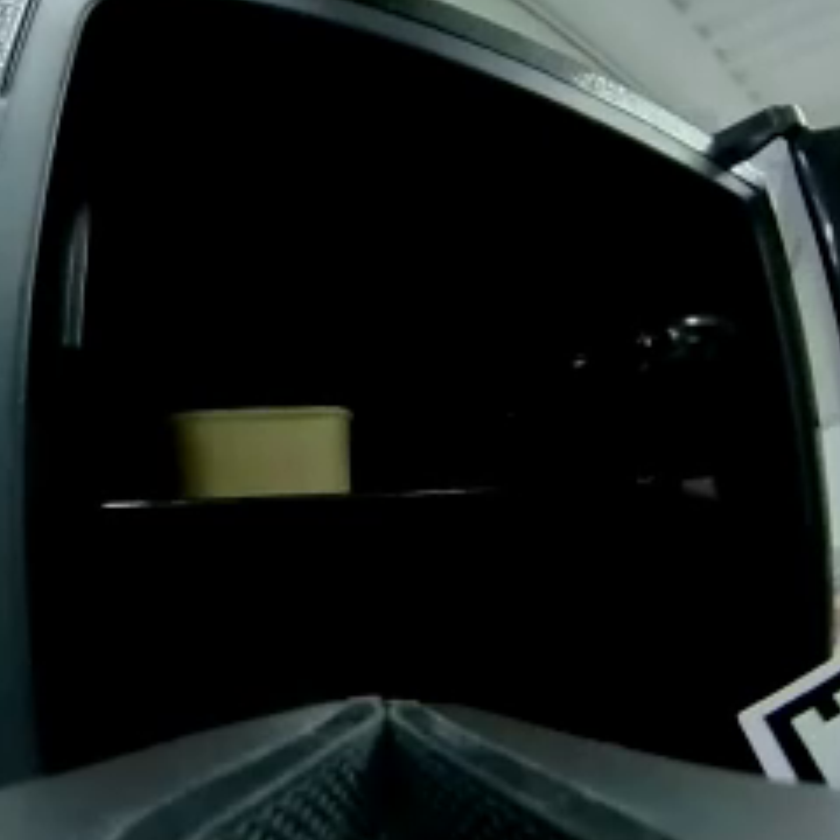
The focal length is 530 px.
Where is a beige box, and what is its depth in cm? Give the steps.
Location: (257, 453)
Edges: (180, 453), (348, 453)
Span in pixels = 348 - 180 = 168 px
Actual span ≈ 8.7 cm
Distance = focal length × actual span / span in pixels = 530 × 8.7 / 168 = 27.4 cm
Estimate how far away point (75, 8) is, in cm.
10.4
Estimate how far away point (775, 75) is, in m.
2.207
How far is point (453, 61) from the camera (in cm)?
15.8
